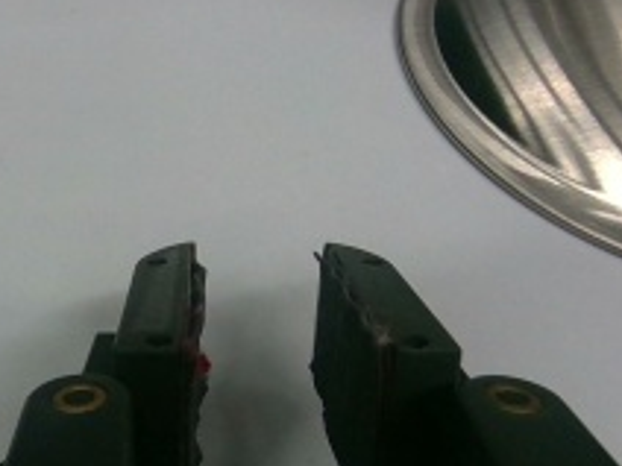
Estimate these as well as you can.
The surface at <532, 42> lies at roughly 18.6 centimetres from the camera.
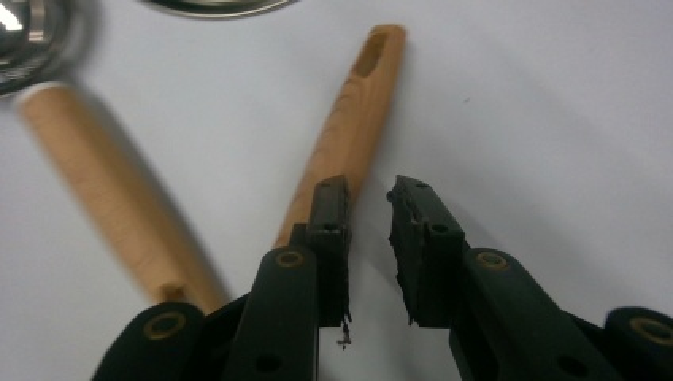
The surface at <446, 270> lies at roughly 7.6 centimetres from the camera.
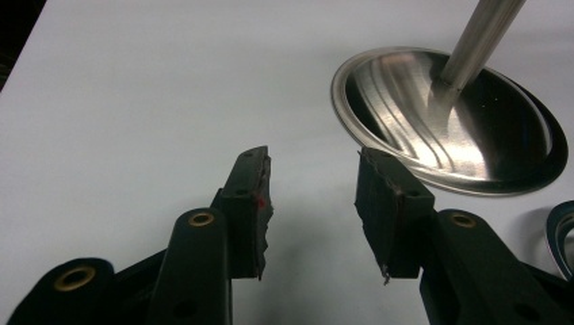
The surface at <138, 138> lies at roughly 16.3 centimetres from the camera.
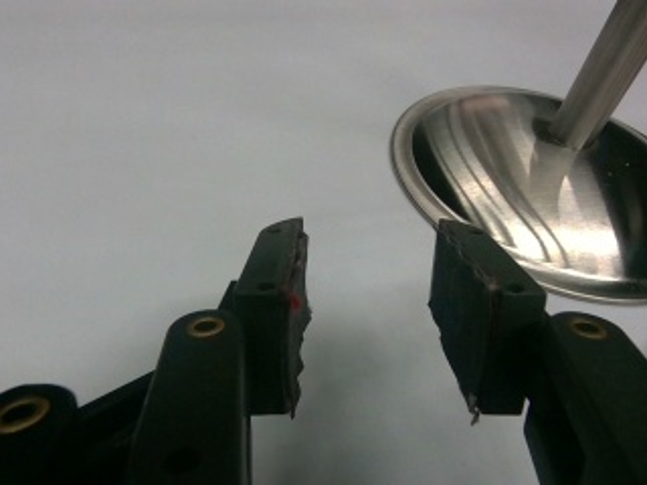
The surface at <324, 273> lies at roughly 15.3 centimetres from the camera.
